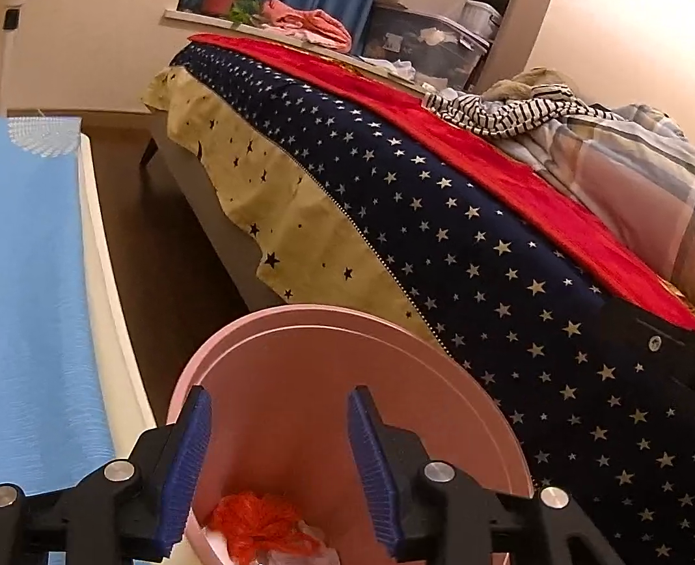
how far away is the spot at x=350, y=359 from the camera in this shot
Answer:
About 325 mm
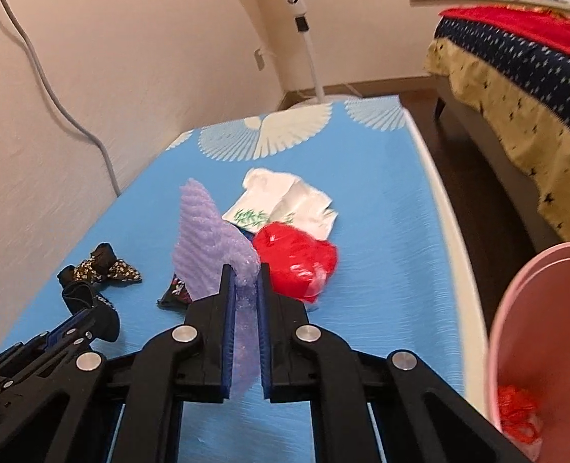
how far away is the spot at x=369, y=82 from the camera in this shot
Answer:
About 1381 mm
